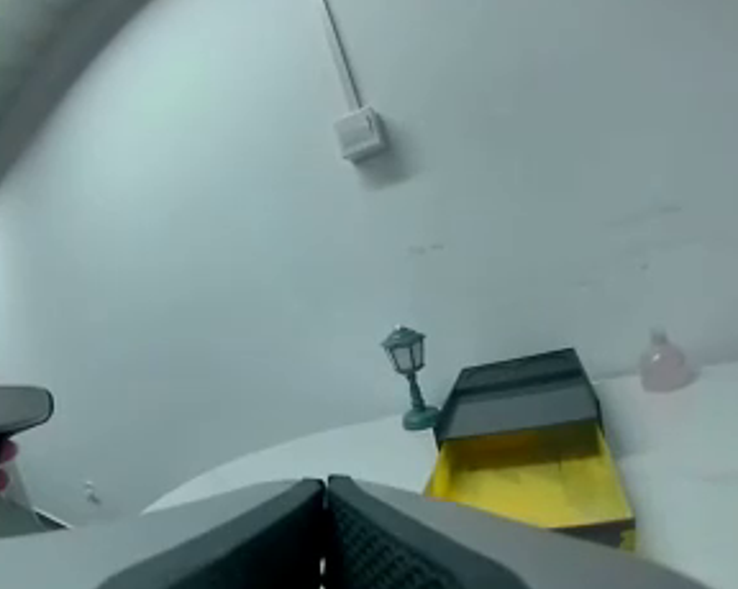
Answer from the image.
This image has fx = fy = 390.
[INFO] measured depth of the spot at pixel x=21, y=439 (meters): 1.887
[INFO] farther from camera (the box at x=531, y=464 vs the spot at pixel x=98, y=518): spot at pixel x=98, y=518
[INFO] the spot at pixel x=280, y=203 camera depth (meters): 0.891
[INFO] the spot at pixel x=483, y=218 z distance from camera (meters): 0.720
